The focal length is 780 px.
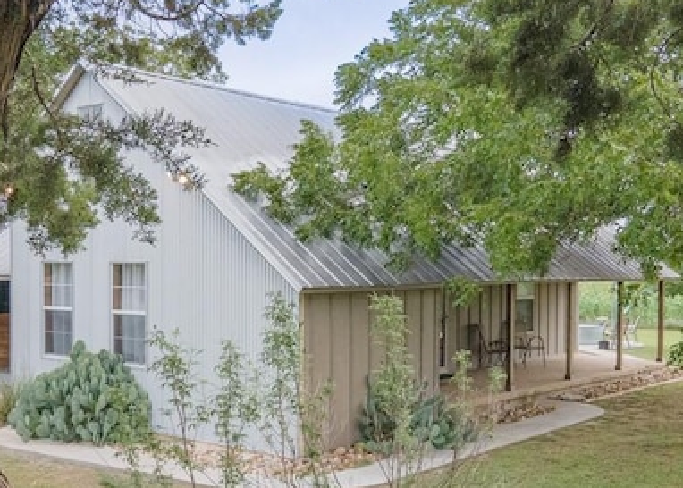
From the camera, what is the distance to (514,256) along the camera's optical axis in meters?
8.10

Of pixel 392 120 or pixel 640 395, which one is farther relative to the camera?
pixel 640 395

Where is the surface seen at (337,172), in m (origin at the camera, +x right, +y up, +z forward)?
(-0.05, 0.91, 9.97)

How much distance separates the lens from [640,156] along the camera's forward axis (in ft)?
23.3

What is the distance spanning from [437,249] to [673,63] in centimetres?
401

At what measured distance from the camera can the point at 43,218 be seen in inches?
212

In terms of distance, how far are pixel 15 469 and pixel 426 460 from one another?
454 centimetres

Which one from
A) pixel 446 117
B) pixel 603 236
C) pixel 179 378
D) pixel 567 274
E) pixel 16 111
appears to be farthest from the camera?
pixel 603 236

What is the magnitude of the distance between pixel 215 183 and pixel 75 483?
3.92 metres

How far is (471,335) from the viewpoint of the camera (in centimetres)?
1376

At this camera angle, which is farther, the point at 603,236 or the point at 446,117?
the point at 603,236

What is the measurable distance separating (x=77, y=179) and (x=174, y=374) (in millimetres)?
2371

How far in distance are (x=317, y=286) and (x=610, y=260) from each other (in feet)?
28.9

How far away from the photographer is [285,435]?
427cm

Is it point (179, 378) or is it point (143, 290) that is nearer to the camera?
point (179, 378)

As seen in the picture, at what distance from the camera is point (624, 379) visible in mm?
15079

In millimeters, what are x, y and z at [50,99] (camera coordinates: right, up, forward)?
(-1994, 991, 5409)

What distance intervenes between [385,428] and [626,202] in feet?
13.5

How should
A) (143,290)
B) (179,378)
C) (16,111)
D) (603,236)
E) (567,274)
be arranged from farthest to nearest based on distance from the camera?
(603,236)
(567,274)
(143,290)
(16,111)
(179,378)

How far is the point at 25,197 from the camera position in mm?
5037

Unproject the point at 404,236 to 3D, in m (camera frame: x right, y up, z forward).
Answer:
(0.82, 0.09, 10.04)

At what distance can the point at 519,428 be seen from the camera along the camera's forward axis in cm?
1052

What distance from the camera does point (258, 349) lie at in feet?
30.7
